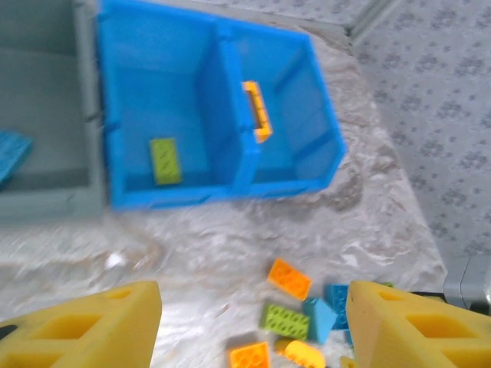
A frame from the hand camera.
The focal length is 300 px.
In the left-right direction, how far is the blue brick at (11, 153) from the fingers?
To line the gripper up with the blue brick at (11, 153), it needs to move 26.4 cm left.
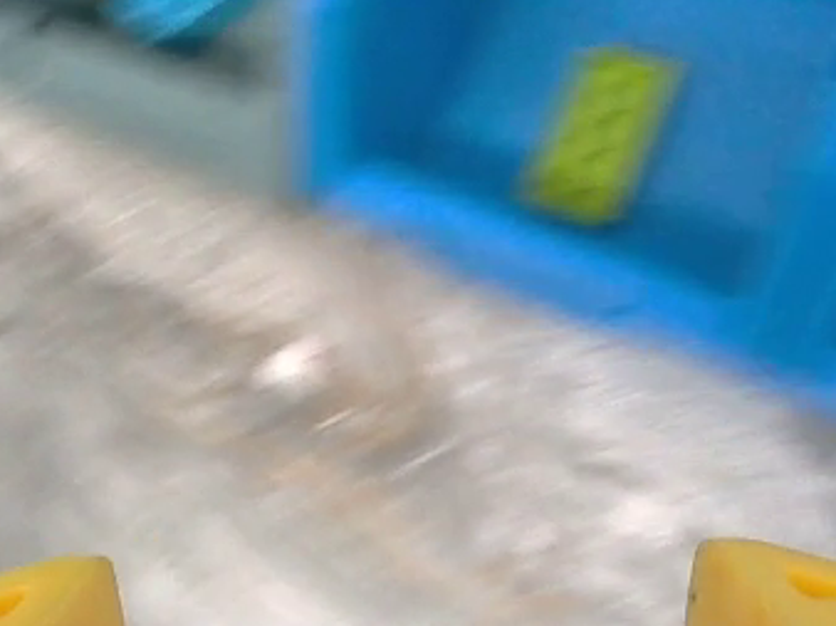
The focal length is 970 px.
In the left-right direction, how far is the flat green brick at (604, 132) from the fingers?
To line the gripper up with the flat green brick at (604, 132), it needs to move 7.4 cm right.
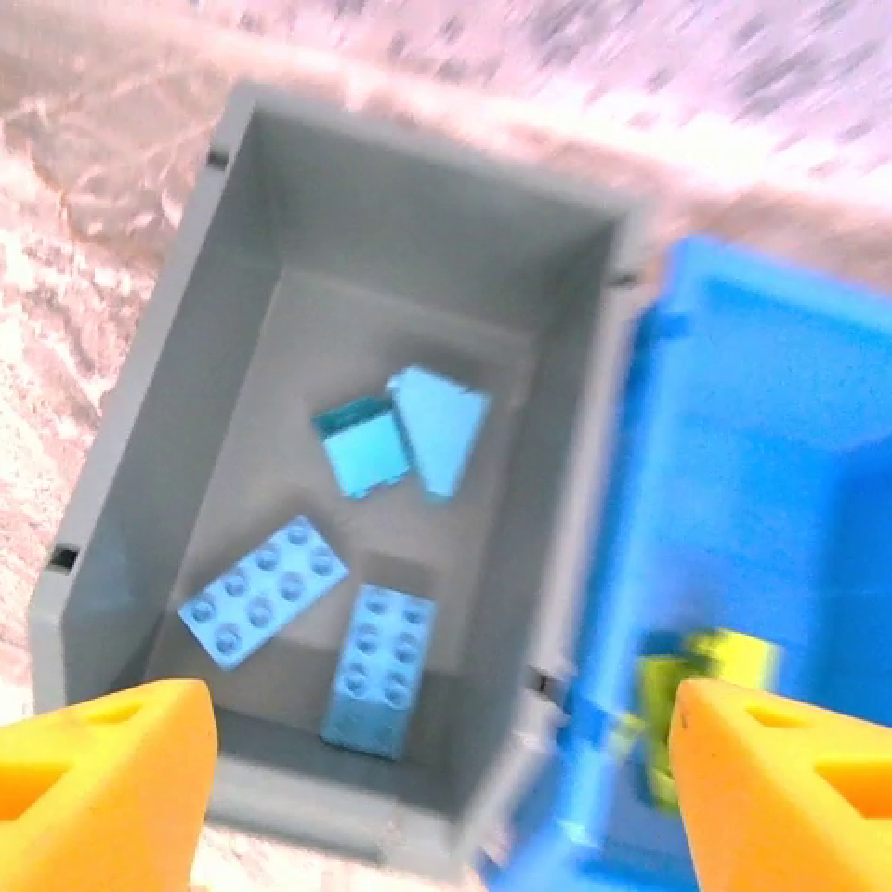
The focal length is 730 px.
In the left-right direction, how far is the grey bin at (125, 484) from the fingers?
To line the gripper up with the grey bin at (125, 484), it needs to move 9.6 cm left.
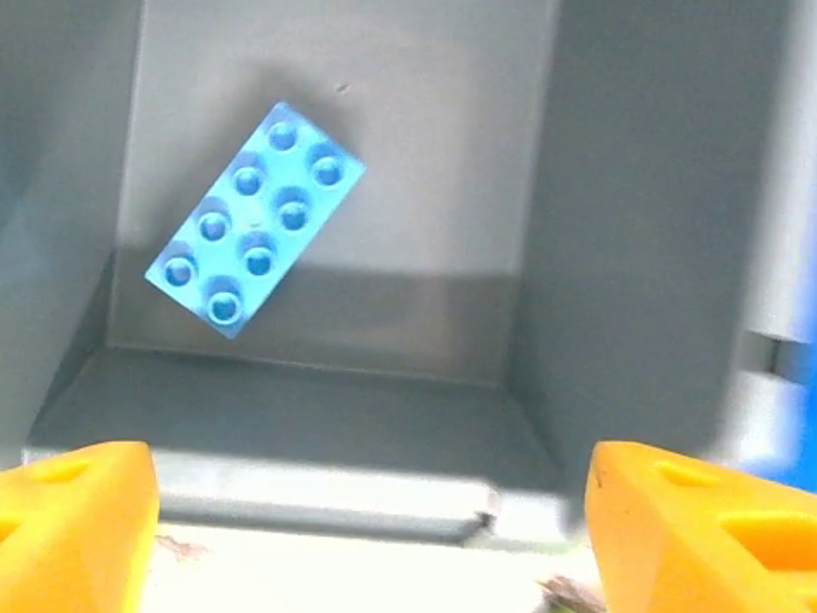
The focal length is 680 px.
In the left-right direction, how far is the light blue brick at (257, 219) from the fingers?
To line the gripper up with the light blue brick at (257, 219), it needs to move 3.2 cm left.
